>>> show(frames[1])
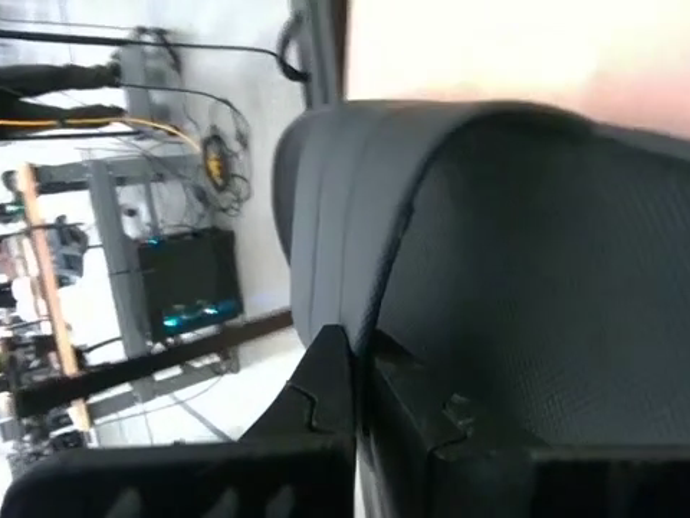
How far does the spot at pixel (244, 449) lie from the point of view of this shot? 0.04 m.
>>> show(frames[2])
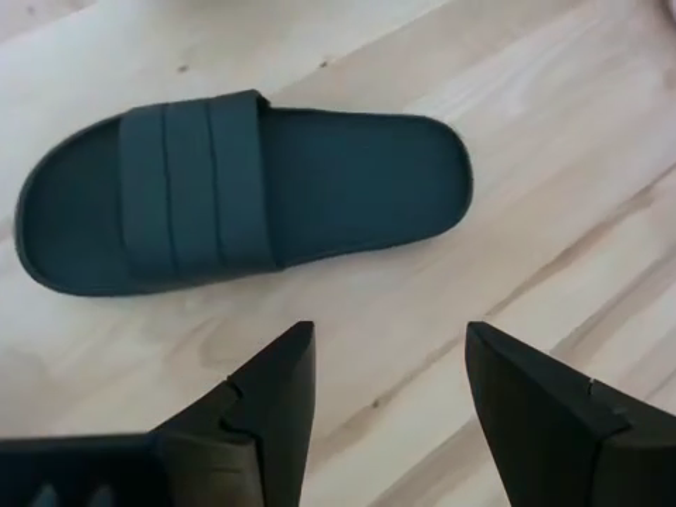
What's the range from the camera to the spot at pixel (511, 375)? 0.08 m.
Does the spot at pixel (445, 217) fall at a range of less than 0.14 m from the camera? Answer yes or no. No.
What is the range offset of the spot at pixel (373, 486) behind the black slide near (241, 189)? 0.06 m.
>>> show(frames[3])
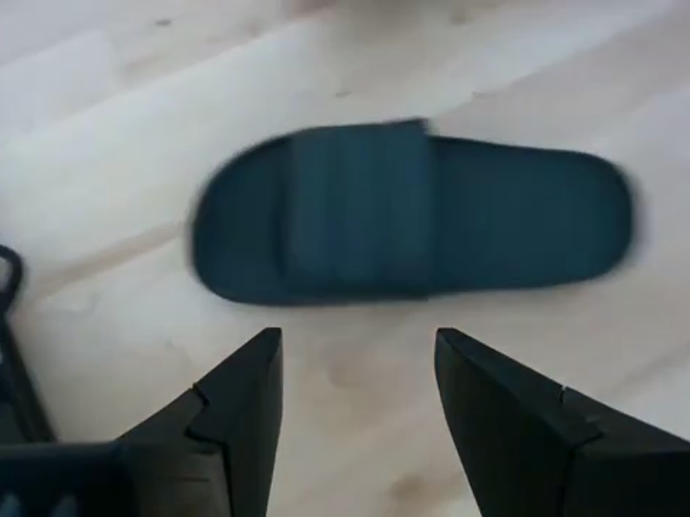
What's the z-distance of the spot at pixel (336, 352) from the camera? 0.26 m.
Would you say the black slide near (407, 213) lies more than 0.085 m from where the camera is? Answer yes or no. Yes.
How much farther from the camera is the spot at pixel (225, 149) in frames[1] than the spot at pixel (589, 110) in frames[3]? 1.85 m.
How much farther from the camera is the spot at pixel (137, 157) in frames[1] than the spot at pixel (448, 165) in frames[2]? 2.04 m.
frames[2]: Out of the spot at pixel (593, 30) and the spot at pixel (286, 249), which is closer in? The spot at pixel (286, 249).
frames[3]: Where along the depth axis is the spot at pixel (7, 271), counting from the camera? 0.24 m.
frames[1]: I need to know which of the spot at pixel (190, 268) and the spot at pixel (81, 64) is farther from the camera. The spot at pixel (81, 64).
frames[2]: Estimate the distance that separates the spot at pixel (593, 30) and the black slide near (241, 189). 0.31 m.
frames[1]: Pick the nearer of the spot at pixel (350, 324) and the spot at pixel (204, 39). The spot at pixel (350, 324).
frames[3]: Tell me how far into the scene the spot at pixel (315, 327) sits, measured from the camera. 0.26 m.
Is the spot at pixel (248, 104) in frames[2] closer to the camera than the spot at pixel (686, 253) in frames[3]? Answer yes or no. Yes.
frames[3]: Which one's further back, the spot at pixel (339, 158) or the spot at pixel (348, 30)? The spot at pixel (348, 30).
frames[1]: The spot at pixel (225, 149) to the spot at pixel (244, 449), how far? 2.25 m.
